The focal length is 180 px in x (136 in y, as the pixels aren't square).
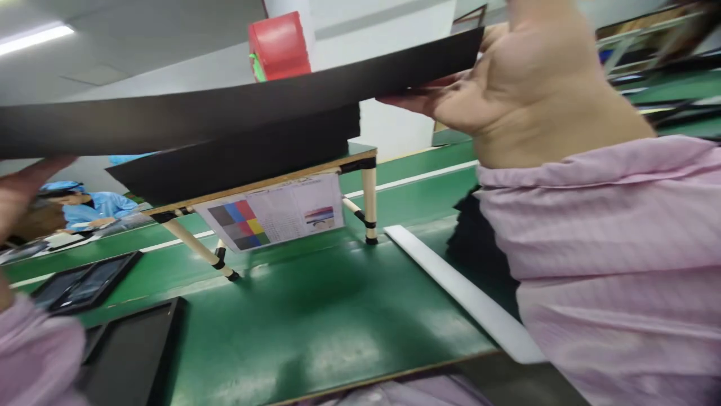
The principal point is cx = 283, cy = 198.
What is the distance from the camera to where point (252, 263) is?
0.700m

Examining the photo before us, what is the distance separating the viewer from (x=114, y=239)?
149.2 cm

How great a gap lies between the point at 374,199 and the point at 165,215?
48.1cm

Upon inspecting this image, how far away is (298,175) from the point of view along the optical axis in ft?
1.159

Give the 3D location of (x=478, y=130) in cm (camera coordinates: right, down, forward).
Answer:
(16.4, -7.6, 14.8)

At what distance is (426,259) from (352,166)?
0.386m

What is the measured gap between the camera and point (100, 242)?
149.7 cm

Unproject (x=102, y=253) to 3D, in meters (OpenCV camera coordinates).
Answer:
(-1.651, 0.663, 1.602)

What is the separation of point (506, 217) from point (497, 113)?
112 millimetres

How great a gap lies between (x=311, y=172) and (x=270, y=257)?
0.461 meters

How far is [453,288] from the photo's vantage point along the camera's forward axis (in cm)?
38.4

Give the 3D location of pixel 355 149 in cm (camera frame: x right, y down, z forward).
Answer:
(15.6, -14.2, 38.1)

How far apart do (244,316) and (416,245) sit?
0.555 meters

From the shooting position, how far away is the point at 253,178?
34.9 centimetres

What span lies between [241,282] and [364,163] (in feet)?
1.979

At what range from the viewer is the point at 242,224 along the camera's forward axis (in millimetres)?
415

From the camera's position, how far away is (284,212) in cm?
40.4

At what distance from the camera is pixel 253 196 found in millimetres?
367
